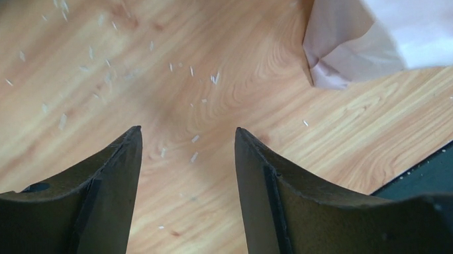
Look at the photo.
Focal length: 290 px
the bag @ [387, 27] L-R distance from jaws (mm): 68 right
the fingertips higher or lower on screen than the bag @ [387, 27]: lower
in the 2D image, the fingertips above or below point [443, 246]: above
